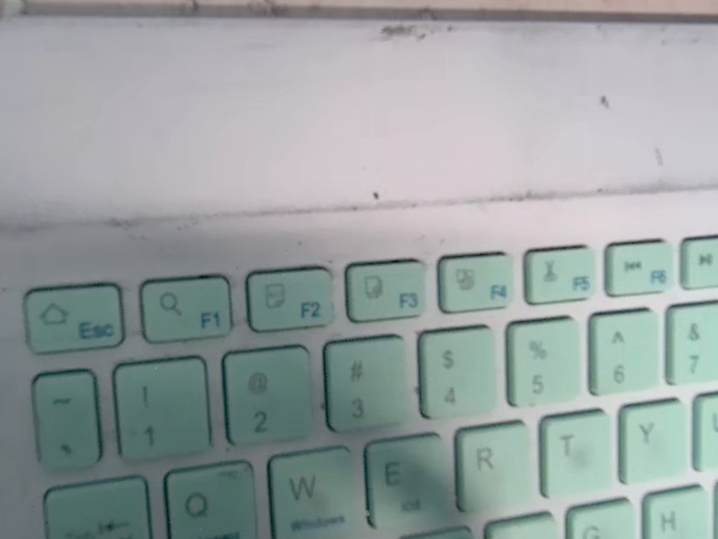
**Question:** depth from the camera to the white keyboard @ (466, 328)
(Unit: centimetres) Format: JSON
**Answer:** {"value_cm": 10}

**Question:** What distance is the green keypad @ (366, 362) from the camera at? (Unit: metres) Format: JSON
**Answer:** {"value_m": 0.10}

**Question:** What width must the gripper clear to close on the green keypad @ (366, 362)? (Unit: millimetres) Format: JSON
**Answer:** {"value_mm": 14}

